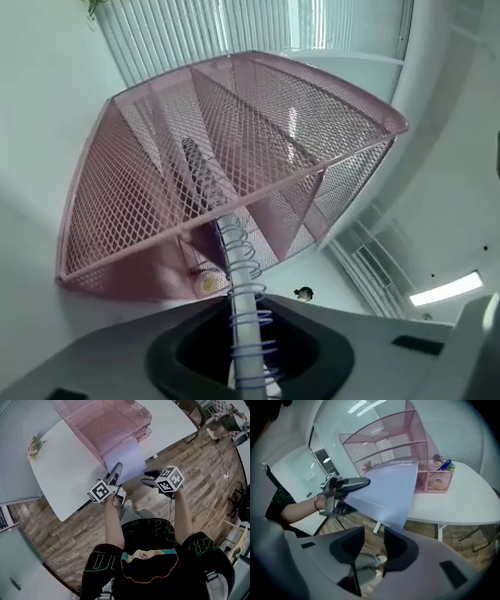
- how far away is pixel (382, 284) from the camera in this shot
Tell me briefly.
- Pixel (382, 284) lies at roughly 2.26 m from the camera.
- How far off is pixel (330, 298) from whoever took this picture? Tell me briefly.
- Relative to the camera, pixel (330, 298) sits at a depth of 2.82 m.
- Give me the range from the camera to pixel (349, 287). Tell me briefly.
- In camera coordinates, pixel (349, 287) has a depth of 2.90 m.
